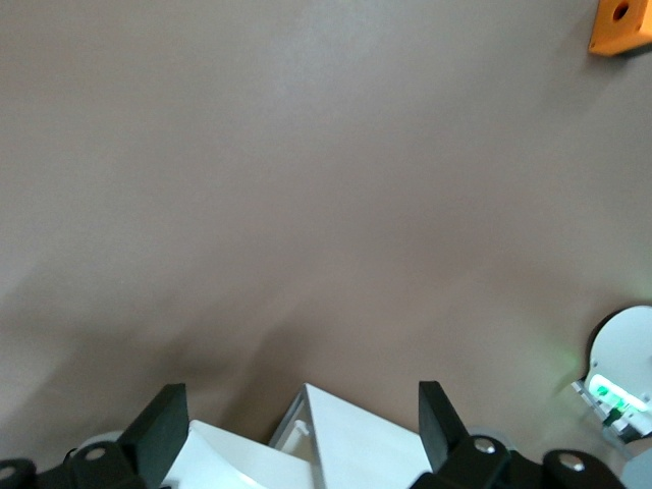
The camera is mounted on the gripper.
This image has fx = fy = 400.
By my estimate, point (412, 229) is 0.531 m from the camera.
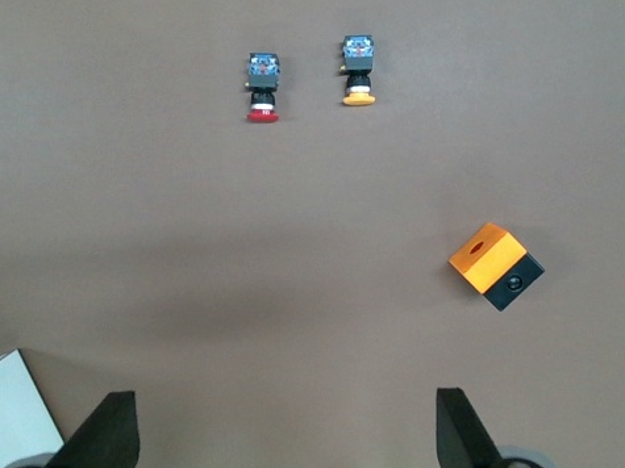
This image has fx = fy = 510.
By my estimate, point (366, 397) is 0.697 m from the camera.
